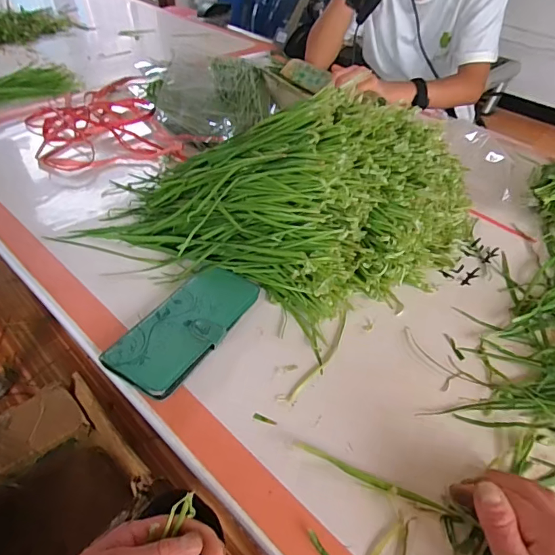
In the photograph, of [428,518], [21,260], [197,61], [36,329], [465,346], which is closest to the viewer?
[428,518]

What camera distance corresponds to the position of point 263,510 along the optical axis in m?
0.329

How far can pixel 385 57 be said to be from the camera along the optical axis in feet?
3.481

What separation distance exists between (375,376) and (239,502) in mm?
167

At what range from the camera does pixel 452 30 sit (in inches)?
37.66

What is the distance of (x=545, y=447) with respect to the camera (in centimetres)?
36.5

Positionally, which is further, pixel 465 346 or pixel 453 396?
pixel 465 346

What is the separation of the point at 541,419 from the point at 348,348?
0.588 feet

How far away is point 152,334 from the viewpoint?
1.375 feet

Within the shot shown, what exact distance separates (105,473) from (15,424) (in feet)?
0.967

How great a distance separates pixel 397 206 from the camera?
1.528 feet

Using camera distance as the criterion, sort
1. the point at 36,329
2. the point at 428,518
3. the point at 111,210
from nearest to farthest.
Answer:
the point at 428,518 < the point at 111,210 < the point at 36,329

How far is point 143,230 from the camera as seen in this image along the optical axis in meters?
0.541

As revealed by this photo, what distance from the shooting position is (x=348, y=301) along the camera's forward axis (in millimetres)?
476

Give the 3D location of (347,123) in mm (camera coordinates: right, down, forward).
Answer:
(73, -160, 451)

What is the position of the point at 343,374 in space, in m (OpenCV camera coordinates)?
(0.063, 0.093, 0.416)

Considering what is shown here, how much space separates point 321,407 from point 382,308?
0.139 metres

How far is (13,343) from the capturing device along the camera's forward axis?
1232mm

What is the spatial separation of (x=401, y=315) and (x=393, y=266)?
0.182 ft

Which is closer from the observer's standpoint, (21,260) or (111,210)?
(21,260)

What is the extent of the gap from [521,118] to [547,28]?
0.448m

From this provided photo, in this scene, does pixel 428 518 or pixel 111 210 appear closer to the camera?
pixel 428 518

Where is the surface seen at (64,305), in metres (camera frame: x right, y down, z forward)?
(-0.234, 0.031, 0.475)
